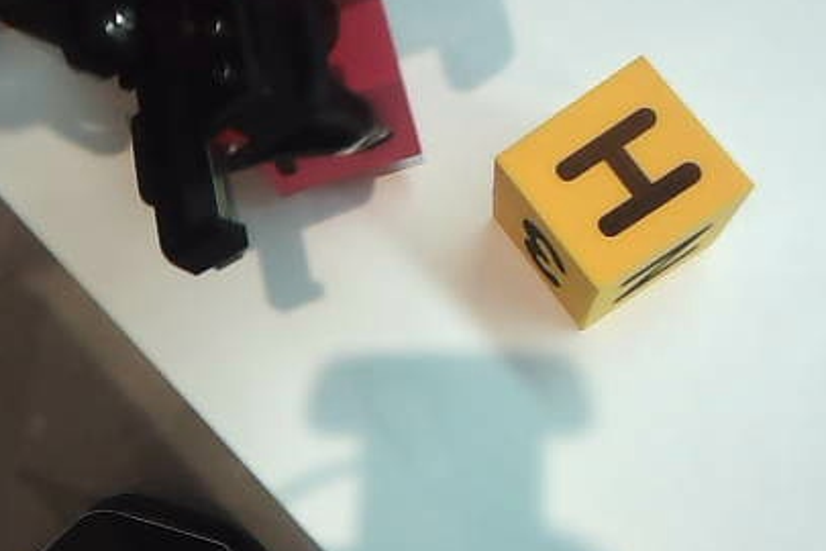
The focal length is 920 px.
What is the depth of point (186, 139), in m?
0.20
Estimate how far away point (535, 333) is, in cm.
30.5
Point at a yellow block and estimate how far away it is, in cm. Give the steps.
Position in the image: (618, 190)
Edges: (525, 253), (705, 127)
Size in pixels = √((705 - 525)² + (253 - 127)²) = 220 px
Real size ≈ 6.3 cm
Distance from the camera = focal length · real size / size in pixels = 920 · 6.3 / 220 = 26.3 cm
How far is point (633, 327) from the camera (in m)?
0.30
